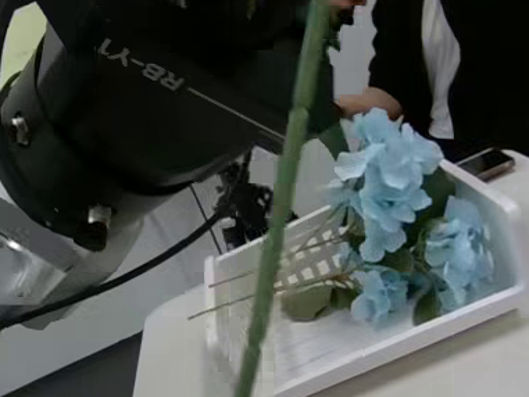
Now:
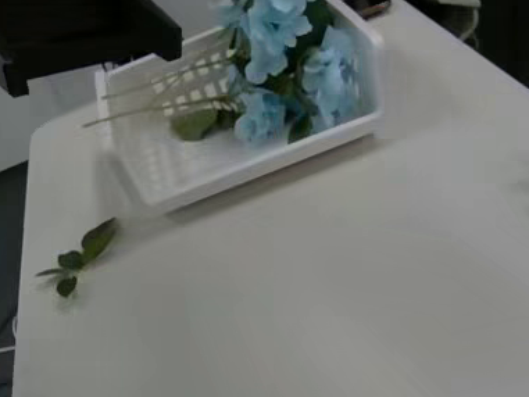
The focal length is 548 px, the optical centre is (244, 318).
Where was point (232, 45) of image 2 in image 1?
[344, 223]
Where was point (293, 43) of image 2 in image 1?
[411, 218]
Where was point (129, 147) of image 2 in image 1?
[237, 335]
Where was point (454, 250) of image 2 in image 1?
out of view
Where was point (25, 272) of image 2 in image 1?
out of view
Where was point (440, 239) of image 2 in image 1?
out of view
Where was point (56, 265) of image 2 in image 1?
out of view
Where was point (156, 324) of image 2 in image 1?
out of view
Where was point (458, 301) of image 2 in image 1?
out of view
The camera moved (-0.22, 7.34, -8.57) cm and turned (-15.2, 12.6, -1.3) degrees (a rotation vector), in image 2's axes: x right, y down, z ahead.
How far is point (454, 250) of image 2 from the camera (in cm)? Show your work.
Same point in image 1: out of view, so can't triangulate
Estimated depth: about 57.1 cm
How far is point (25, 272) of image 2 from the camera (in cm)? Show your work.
Same point in image 1: out of view, so can't triangulate
Estimated depth: about 75.9 cm
